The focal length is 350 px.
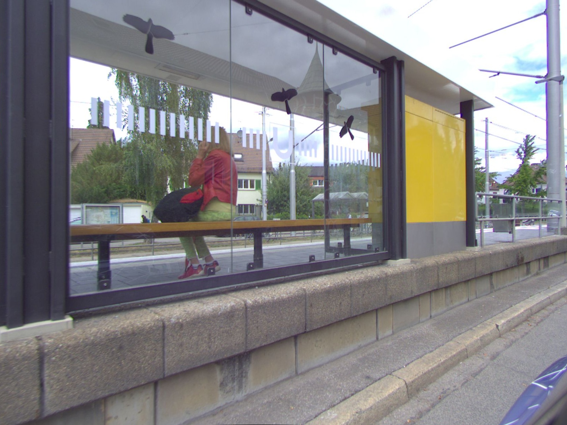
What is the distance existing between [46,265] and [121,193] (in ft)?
8.11

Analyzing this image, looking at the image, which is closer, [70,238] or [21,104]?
[21,104]

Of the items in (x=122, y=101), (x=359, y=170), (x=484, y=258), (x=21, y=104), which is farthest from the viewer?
(x=484, y=258)

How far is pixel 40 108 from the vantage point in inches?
66.8

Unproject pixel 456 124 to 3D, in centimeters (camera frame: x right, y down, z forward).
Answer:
(259, -128, 547)

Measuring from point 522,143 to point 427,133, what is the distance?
217 feet

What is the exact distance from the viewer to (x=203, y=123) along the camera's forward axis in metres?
2.44

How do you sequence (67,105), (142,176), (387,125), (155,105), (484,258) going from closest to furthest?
(67,105) < (155,105) < (387,125) < (484,258) < (142,176)

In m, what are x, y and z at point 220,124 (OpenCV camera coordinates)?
(-0.47, -0.63, 2.57)

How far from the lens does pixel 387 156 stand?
13.6ft

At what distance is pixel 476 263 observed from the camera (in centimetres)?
521

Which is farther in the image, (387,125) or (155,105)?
(387,125)

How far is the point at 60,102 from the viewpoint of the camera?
1736mm

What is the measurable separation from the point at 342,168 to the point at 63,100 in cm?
343

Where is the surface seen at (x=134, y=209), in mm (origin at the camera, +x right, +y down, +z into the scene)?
(-14103, -278, 32499)

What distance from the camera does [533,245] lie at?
715 centimetres

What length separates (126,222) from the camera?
7.76 feet

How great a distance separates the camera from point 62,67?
1.77 meters

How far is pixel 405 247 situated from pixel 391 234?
0.24 meters

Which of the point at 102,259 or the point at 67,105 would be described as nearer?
the point at 67,105

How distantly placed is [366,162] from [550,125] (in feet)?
33.2

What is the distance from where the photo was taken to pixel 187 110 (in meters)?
2.34

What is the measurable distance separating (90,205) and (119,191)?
0.60ft
